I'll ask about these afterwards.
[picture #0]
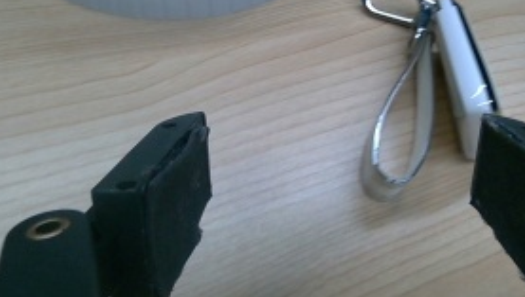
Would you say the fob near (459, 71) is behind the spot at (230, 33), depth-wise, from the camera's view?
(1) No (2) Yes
(1) No
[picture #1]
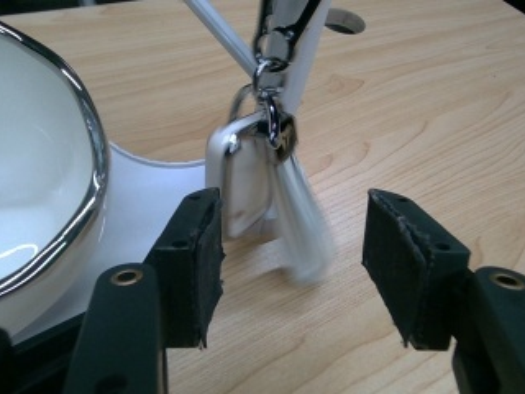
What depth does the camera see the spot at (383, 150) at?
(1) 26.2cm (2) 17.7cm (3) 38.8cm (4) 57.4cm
(1) 26.2cm
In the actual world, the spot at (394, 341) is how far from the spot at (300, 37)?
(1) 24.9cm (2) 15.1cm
(2) 15.1cm
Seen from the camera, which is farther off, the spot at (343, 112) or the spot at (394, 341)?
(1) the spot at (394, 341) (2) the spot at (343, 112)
(2) the spot at (343, 112)
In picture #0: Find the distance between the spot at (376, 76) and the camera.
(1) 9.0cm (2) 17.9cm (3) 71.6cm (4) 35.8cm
(2) 17.9cm
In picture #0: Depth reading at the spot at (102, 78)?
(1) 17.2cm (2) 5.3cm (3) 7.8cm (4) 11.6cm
(1) 17.2cm
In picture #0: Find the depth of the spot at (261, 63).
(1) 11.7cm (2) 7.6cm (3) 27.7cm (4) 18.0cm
(4) 18.0cm
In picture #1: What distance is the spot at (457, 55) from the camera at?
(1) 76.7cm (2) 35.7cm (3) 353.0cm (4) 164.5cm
(2) 35.7cm
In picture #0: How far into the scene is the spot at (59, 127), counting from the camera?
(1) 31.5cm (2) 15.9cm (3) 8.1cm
(2) 15.9cm
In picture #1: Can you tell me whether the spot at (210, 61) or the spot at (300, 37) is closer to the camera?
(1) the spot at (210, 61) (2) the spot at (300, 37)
(2) the spot at (300, 37)
